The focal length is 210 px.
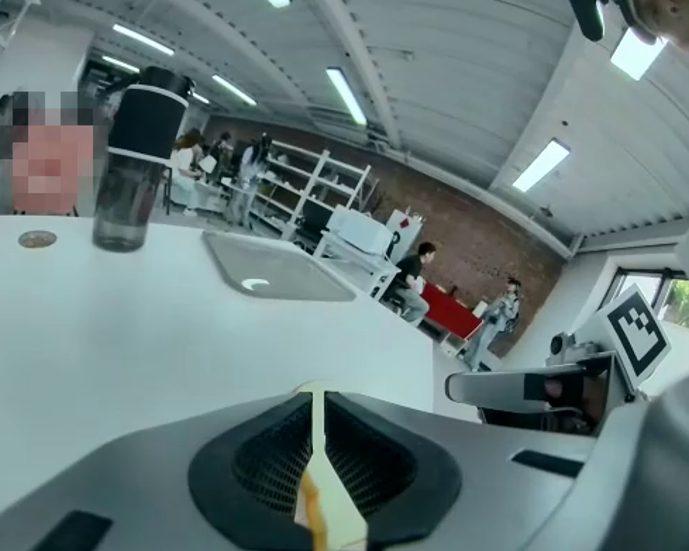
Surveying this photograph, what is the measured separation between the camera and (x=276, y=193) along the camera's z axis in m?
5.087

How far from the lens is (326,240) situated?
177.5 cm

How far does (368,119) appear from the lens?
3.823 metres

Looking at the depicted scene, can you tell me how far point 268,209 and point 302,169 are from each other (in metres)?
1.307

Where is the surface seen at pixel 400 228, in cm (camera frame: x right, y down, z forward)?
(100.5, -82.9, 378.4)

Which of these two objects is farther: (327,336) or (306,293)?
(306,293)

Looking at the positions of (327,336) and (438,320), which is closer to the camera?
(327,336)

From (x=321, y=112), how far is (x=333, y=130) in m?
0.511

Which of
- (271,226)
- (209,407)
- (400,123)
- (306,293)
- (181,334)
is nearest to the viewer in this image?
(209,407)

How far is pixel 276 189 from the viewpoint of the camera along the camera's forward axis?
5.091m

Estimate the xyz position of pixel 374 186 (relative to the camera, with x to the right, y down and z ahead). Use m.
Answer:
(0.661, -1.930, 4.540)

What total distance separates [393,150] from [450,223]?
193.0 centimetres

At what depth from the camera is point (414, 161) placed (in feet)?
12.916

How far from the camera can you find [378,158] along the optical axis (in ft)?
14.992

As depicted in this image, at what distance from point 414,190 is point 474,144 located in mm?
1531

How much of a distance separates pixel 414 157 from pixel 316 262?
472.2 centimetres

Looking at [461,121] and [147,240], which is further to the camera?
[461,121]

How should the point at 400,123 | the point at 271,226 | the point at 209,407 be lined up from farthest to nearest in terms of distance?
the point at 271,226 → the point at 400,123 → the point at 209,407

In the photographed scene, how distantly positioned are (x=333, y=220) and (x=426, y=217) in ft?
9.225

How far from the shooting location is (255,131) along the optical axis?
5670mm

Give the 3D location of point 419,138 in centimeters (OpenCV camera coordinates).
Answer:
(144.5, -258.5, 368.8)

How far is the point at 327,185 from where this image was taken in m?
4.543

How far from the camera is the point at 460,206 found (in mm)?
4018
